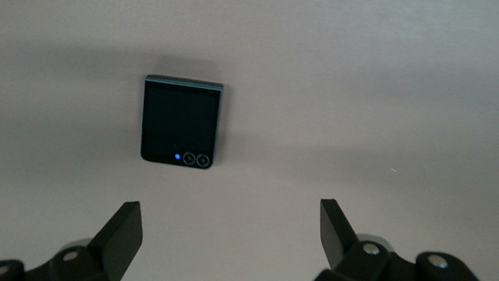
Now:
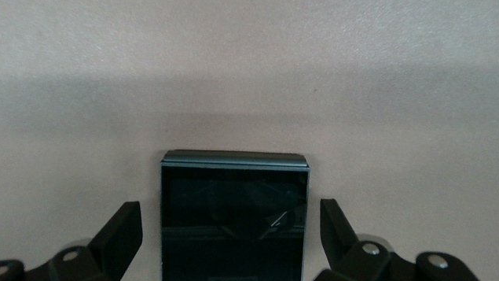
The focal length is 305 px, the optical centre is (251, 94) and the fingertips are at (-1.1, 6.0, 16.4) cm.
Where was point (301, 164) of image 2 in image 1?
[219, 87]
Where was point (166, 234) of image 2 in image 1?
[145, 120]
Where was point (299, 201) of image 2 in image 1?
[215, 107]
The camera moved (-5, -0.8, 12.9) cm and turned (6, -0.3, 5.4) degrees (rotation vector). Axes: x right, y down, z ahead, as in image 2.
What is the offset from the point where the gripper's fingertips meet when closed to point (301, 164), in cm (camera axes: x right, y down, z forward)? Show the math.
In image 1: (219, 87)
Lens distortion: small
With the camera's turn undone = (219, 87) rotated by (-6, 0.3, -5.4) degrees = (221, 122)
Shift in x = 221 - 301 = -80 px
Pixels from centre = 221 - 251 = -30 px
Depth = (focal length * move right - pixels from centre * move ahead) / shift = (305 * (-5) - (-30) * 12.9) / (-80) = (-1525 - (-387)) / (-80) = -1138 / (-80) = 14.2 cm
Right of the camera = (x - centre x) * depth / focal length = (301 - 251) * 14.2 / 305 = 2.3 cm
Down from the camera = (y - centre y) * depth / focal length = (164 - 94) * 14.2 / 305 = 3.3 cm
From the fingertips = (right, down, depth) - fingertips = (2.3, 3.3, 14.2) - (-1.1, 6.0, 16.4) = (3.4, -2.7, -2.2) cm
Between the fingers? no
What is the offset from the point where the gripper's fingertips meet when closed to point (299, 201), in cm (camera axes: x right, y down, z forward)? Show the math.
In image 1: (215, 107)
Lens distortion: small
With the camera's turn undone = (215, 107) rotated by (-6, 0.3, -5.4) degrees = (219, 143)
Shift in x = 219 - 299 = -80 px
Pixels from centre = 219 - 251 = -32 px
Depth = (focal length * move right - pixels from centre * move ahead) / shift = (305 * (-5) - (-32) * 12.9) / (-80) = (-1525 - (-412.8)) / (-80) = -1112.2 / (-80) = 13.9 cm
Right of the camera = (x - centre x) * depth / focal length = (299 - 251) * 13.9 / 305 = 2.2 cm
Down from the camera = (y - centre y) * depth / focal length = (201 - 94) * 13.9 / 305 = 4.9 cm
From the fingertips = (right, down, depth) - fingertips = (2.2, 4.9, 13.9) - (-1.1, 6.0, 16.4) = (3.3, -1.1, -2.5) cm
Between the fingers? maybe
